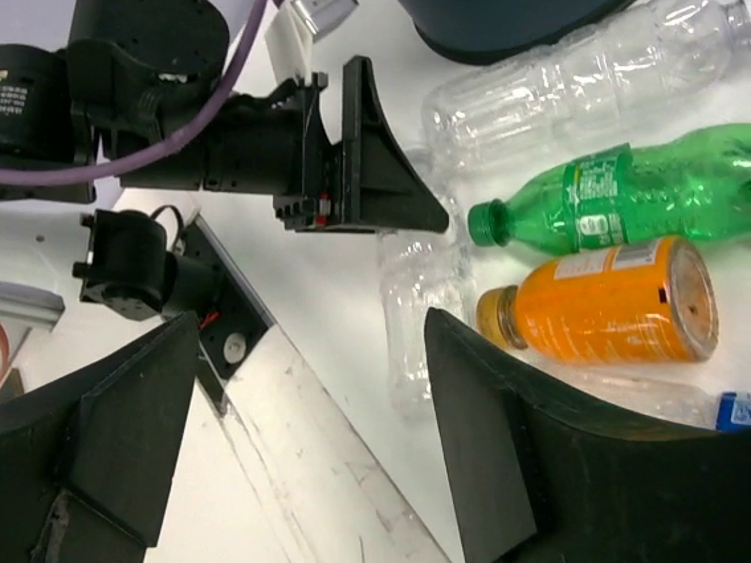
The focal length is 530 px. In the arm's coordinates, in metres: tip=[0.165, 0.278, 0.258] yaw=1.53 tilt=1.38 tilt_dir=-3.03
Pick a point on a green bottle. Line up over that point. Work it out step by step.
Green bottle: pixel (685, 187)
Spot straight below the gripper: (564, 417)
Gap right in the picture ≈ 0.095 m
Gap up in the picture ≈ 0.094 m
Picture right, in the arm's axes = (cos(yaw), sin(yaw)) = (cos(1.53), sin(1.53)) = (0.041, 0.999)
Picture up, in the arm's axes = (-sin(yaw), cos(yaw)) = (-0.999, 0.041)
Move = gap right × picture right + gap up × picture up = 0.095 × (0.041, 0.999) + 0.094 × (-0.999, 0.041) = (-0.090, 0.099) m
Goal = tip + move = (0.165, 0.278) + (-0.090, 0.099) = (0.075, 0.377) m
Length of the move = √((-0.090)² + 0.099²) = 0.134 m
Lined up before the move (within 0.02 m)? 0.134 ≥ 0.02, so no
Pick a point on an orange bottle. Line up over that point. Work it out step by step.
Orange bottle: pixel (620, 304)
Spot straight below the gripper: (564, 417)
Gap right in the picture ≈ 0.055 m
Gap up in the picture ≈ 0.038 m
Picture right, in the arm's axes = (cos(yaw), sin(yaw)) = (cos(1.53), sin(1.53)) = (0.041, 0.999)
Picture up, in the arm's axes = (-sin(yaw), cos(yaw)) = (-0.999, 0.041)
Move = gap right × picture right + gap up × picture up = 0.055 × (0.041, 0.999) + 0.038 × (-0.999, 0.041) = (-0.036, 0.057) m
Goal = tip + move = (0.165, 0.278) + (-0.036, 0.057) = (0.129, 0.335) m
Length of the move = √((-0.036)² + 0.057²) = 0.067 m
Lined up before the move (within 0.02 m)? 0.067 ≥ 0.02, so no
